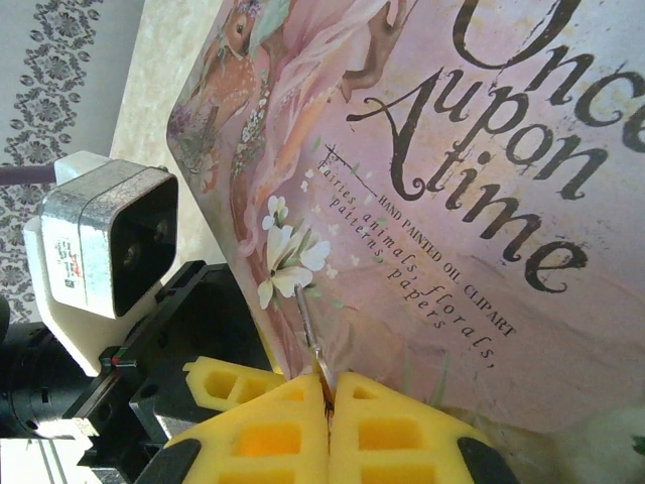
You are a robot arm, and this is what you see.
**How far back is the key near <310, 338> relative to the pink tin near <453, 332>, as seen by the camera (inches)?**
1.1 inches.

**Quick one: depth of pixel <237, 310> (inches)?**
7.3 inches.

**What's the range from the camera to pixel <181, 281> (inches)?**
7.6 inches.

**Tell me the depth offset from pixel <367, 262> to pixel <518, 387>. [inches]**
-1.2 inches.

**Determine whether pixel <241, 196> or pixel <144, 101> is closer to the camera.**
Pixel <241, 196>.

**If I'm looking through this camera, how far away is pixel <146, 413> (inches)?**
5.0 inches.

